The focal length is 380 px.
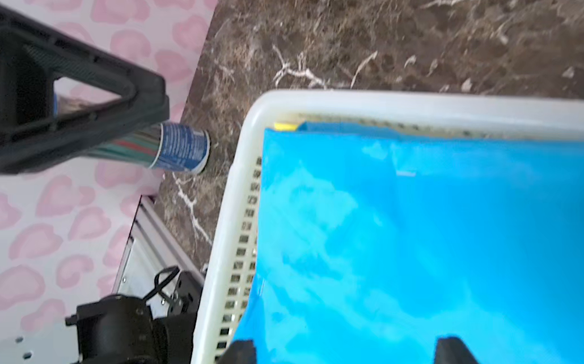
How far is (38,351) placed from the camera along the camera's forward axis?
37.2cm

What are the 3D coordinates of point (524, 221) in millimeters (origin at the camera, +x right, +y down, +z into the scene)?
(96, 15, 149)

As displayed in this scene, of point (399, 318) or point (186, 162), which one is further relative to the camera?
point (186, 162)

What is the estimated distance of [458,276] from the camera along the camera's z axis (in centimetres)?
16.8

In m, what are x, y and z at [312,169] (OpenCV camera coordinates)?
(0.014, -0.008, 0.231)

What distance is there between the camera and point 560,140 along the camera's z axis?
14.8cm

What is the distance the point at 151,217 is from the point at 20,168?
0.526 metres

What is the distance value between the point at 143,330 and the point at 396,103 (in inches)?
13.60

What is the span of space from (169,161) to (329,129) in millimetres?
361

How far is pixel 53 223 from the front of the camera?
26.51 inches

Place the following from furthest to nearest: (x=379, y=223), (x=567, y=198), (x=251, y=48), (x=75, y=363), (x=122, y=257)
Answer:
(x=122, y=257)
(x=251, y=48)
(x=75, y=363)
(x=379, y=223)
(x=567, y=198)

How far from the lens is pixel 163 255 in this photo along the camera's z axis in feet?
2.099

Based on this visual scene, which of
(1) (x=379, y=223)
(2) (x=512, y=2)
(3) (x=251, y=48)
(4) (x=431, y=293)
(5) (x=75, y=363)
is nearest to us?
(4) (x=431, y=293)

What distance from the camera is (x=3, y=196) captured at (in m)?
0.622

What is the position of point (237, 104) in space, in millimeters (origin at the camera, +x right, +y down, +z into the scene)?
(-72, -103, 538)

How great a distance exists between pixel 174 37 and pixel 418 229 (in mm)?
597

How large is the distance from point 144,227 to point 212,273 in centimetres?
42.2

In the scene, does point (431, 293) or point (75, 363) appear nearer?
point (431, 293)

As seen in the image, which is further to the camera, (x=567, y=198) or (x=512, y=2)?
(x=512, y=2)

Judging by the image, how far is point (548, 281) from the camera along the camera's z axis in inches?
5.56

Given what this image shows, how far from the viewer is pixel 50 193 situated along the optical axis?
654 millimetres

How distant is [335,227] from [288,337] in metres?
0.074

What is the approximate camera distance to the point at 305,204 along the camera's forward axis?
0.234 meters
